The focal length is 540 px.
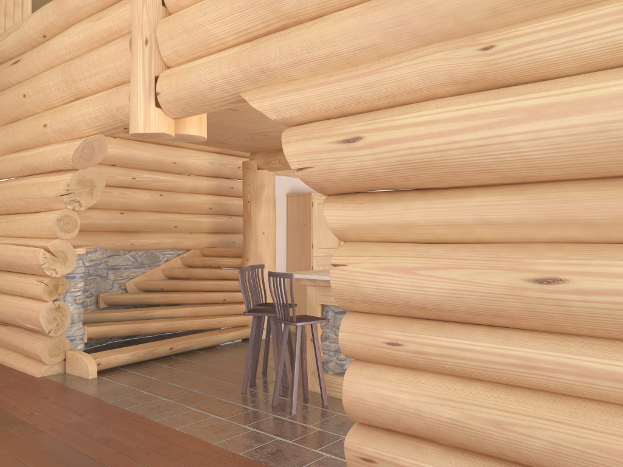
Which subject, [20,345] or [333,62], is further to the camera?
[20,345]

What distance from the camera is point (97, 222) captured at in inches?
318

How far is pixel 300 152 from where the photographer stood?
359 cm

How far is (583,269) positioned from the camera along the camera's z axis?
251 cm

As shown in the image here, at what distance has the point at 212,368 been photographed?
22.3 feet

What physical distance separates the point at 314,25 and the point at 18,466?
3754mm

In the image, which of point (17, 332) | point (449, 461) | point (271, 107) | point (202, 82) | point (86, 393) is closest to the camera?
point (449, 461)

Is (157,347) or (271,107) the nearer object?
(271,107)

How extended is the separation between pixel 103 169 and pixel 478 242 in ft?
21.9

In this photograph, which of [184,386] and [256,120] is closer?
[184,386]

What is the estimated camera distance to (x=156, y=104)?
5061 mm

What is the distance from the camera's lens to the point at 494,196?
2916mm

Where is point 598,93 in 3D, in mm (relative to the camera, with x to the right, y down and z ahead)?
(1307, -638, 2453)

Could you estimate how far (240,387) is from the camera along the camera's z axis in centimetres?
592

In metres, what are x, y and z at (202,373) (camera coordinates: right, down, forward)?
(-1.32, 1.70, 6.52)

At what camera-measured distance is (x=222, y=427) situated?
4694 mm

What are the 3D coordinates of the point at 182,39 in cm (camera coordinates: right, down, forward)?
(-111, -166, 462)

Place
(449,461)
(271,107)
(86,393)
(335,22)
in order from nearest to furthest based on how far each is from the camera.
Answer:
(449,461)
(335,22)
(271,107)
(86,393)

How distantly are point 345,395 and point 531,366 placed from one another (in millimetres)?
1181

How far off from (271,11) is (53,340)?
186 inches

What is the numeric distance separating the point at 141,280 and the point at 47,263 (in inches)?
97.4

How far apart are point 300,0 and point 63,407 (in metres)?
4.30

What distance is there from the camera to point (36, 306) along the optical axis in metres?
6.39
